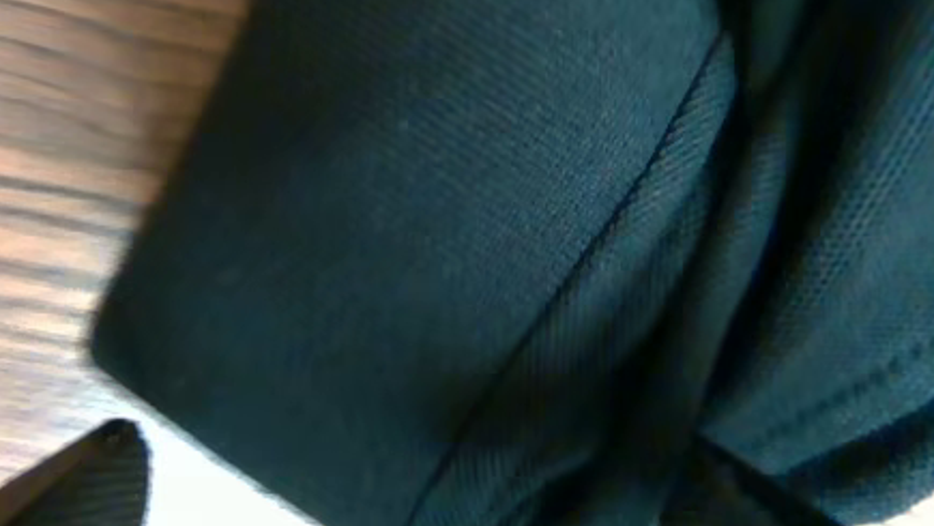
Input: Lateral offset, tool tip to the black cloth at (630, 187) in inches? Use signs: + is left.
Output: -1.2
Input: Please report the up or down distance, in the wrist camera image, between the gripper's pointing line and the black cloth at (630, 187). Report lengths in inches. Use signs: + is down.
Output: -1.3
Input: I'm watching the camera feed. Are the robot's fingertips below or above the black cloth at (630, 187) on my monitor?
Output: below
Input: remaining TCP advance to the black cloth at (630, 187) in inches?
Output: 0.7
